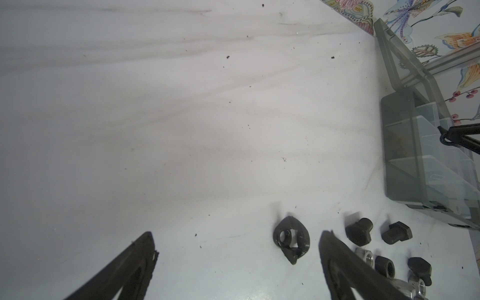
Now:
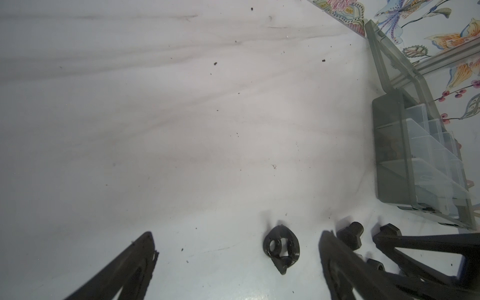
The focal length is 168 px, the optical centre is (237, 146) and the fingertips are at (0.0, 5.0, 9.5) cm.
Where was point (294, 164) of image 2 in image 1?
[304, 157]
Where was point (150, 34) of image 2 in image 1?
[165, 27]
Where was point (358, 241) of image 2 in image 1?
[368, 236]
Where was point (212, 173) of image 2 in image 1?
[224, 163]
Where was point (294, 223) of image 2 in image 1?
[304, 216]
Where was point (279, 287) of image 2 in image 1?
[289, 277]
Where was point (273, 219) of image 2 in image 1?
[283, 211]
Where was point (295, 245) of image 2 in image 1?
[305, 236]
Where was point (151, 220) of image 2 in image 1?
[162, 206]
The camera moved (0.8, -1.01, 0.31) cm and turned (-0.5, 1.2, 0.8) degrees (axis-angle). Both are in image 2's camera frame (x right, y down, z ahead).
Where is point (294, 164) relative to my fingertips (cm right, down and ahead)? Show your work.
Match in image 1: (304, 157)
Lens distortion: small
With the camera's turn undone = (304, 157) rotated by (0.5, -1.2, -0.8) degrees = (300, 155)
Shift in y = 155 - 164 = -9 px, too small to triangulate
Depth ≈ 21.1 cm
Right of the camera ≈ 7.2 cm
Down from the camera ≈ 2.1 cm
From the fingertips = (right, down, depth) - fingertips = (7.2, 2.1, 21.1) - (0.0, 5.0, 9.5) = (7.2, -2.9, 11.6) cm
Between the fingers? no
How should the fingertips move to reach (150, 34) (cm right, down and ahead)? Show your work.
Match in image 1: (165, 27)
Lens distortion: small
With the camera's turn undone = (165, 27) rotated by (0.5, -1.2, -0.8) degrees = (159, 25)
Shift in x = 159 - 150 = 9 px, too small to triangulate
Depth ≈ 15.5 cm
Right of the camera ≈ -8.1 cm
Down from the camera ≈ -9.6 cm
From the fingertips = (right, down, depth) - fingertips = (-8.1, -9.6, 15.5) - (0.0, 5.0, 9.5) = (-8.1, -14.6, 6.0) cm
Between the fingers? no
